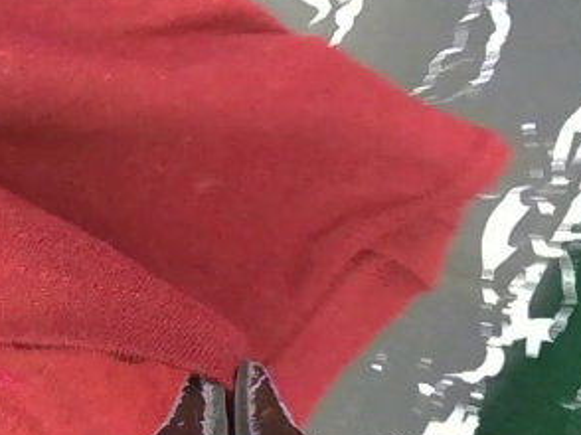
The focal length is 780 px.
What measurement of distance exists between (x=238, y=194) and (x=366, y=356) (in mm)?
74

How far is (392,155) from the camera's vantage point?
0.22 m

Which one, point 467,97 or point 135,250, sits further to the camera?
point 467,97

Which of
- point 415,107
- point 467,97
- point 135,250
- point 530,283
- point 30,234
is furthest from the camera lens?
point 530,283

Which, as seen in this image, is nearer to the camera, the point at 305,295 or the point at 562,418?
the point at 305,295

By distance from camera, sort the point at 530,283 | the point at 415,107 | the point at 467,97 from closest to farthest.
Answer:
1. the point at 415,107
2. the point at 467,97
3. the point at 530,283

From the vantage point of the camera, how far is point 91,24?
187mm

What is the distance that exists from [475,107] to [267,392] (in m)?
0.16

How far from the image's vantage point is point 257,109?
19.9cm

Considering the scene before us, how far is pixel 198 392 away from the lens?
0.407 ft

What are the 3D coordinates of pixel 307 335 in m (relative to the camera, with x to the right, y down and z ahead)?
(0.005, 0.034, 0.225)

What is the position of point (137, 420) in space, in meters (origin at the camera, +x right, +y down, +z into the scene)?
(-0.041, 0.054, 0.203)

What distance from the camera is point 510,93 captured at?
10.21 inches

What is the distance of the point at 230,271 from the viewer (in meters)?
0.21

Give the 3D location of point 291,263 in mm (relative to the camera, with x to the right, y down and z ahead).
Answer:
(0, 13, 220)

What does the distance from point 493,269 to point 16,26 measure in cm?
16.9

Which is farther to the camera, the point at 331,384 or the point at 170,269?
the point at 331,384

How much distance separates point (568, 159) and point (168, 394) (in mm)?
160

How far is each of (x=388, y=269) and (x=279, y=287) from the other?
0.04 meters

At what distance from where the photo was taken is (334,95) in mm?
209

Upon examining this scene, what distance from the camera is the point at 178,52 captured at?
19.4 centimetres

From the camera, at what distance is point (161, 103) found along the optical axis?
0.616ft
